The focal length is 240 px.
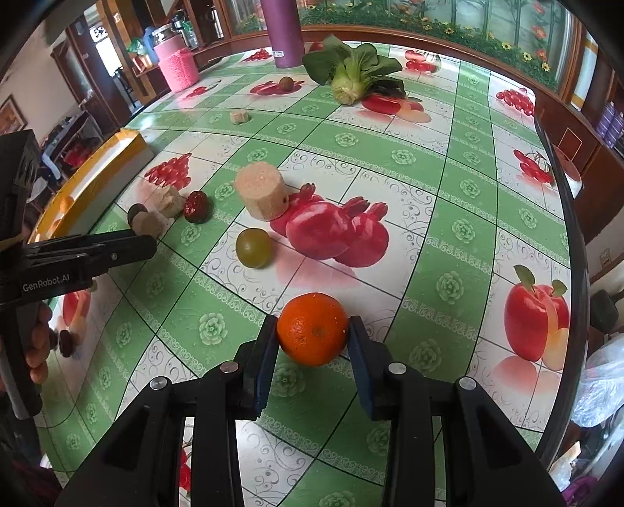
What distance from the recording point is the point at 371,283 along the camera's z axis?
0.473 ft

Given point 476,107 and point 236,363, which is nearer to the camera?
point 236,363

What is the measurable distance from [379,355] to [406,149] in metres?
0.193

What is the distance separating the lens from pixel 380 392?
0.218 ft

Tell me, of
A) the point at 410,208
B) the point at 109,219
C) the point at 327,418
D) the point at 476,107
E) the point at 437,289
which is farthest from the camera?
the point at 476,107

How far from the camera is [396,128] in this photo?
21.5 cm

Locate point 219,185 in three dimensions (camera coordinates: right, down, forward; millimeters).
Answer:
(-82, -68, 201)

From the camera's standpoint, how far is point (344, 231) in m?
0.163

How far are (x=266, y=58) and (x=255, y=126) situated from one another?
359 millimetres

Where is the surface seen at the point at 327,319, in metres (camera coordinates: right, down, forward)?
(0.008, 0.026, 0.102)

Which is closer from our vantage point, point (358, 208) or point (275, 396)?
point (275, 396)

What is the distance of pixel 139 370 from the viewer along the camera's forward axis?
0.428 ft

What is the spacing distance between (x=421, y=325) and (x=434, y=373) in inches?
1.20

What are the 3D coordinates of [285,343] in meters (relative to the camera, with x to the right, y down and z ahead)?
(-0.011, 0.037, 0.103)

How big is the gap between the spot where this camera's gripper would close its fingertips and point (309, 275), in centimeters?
3.5

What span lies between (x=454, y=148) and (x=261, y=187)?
0.649 ft

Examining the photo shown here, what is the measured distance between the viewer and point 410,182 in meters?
0.178

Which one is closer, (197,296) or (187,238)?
(197,296)

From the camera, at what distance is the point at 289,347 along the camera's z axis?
10.2 centimetres

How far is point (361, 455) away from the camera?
0.319ft

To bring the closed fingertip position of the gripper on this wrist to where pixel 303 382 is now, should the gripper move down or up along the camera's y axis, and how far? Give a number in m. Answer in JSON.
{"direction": "down", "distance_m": 0.032}

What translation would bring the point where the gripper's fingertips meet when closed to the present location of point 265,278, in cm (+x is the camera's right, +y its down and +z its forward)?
(-3.0, -2.5, 2.5)

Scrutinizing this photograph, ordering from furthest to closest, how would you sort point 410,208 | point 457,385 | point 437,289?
point 410,208
point 437,289
point 457,385

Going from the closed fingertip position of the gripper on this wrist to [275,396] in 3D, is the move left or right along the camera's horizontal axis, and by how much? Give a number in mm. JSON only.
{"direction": "left", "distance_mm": 20}

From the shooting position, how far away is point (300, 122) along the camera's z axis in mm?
234

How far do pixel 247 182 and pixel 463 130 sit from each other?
0.251m

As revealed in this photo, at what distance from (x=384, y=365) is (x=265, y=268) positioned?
10.3 centimetres
